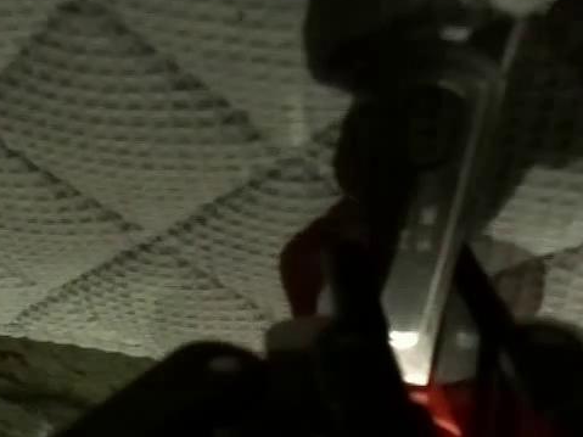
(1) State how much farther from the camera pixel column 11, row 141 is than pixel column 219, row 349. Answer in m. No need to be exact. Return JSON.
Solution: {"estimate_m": 0.06}
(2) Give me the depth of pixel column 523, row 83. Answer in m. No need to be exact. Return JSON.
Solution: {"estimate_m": 0.14}
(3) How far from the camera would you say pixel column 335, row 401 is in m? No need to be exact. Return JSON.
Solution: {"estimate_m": 0.11}
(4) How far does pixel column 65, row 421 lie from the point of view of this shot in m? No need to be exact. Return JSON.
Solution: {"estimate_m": 0.34}
